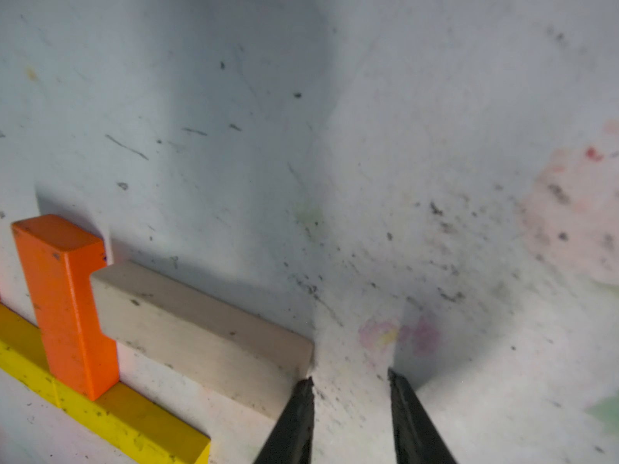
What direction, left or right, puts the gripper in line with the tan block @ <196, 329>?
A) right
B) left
B) left
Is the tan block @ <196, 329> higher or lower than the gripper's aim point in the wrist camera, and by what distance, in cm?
up 1.9 cm
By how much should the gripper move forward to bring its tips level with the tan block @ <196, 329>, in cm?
0.7 cm
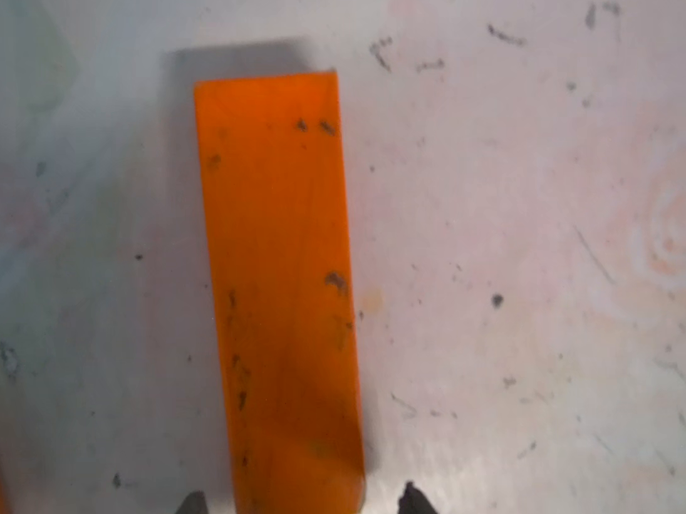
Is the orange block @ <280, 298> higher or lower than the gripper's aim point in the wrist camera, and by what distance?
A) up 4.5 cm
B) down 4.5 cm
A) up 4.5 cm
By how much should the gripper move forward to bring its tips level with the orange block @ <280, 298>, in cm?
0.6 cm
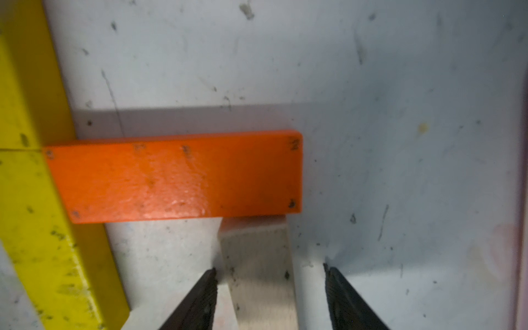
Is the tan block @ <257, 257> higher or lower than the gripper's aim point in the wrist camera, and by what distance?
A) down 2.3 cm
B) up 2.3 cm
B) up 2.3 cm
